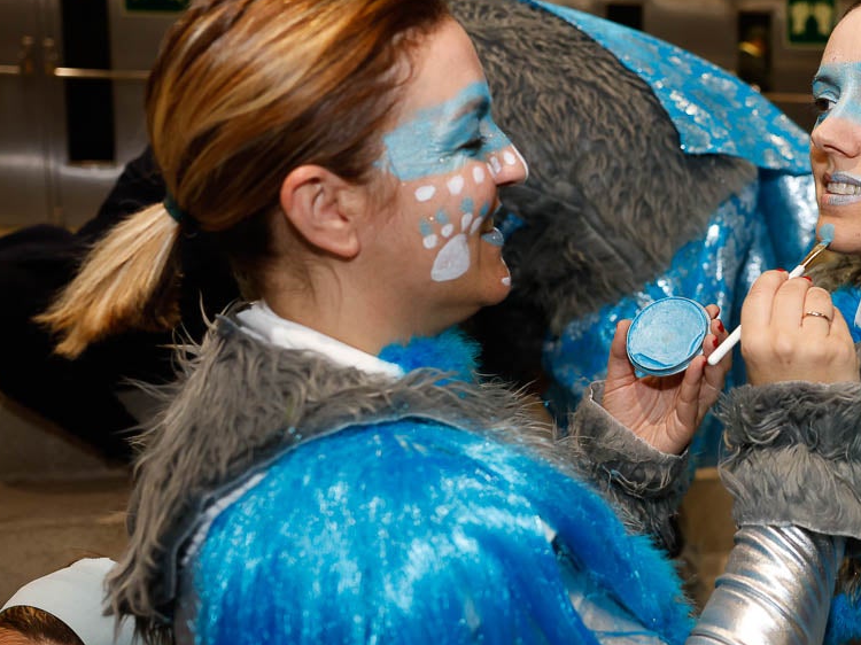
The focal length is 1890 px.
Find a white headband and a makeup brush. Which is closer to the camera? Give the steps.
White headband: pixel (97, 628), depth: about 169.9 cm
Makeup brush: pixel (738, 329), depth: about 150.3 cm
Depths: 150.3 < 169.9
Closer to the camera: makeup brush
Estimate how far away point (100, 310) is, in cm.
176.3
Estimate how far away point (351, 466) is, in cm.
125.3
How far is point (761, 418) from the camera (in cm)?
141.4
